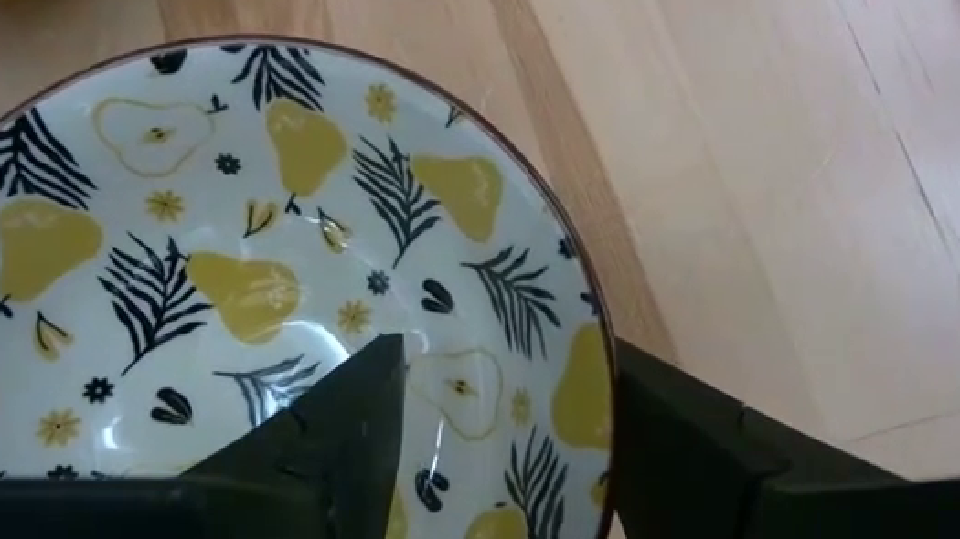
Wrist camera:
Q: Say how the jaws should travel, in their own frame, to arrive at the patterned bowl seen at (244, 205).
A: 5.2 cm left, 2.4 cm up, 2.2 cm forward
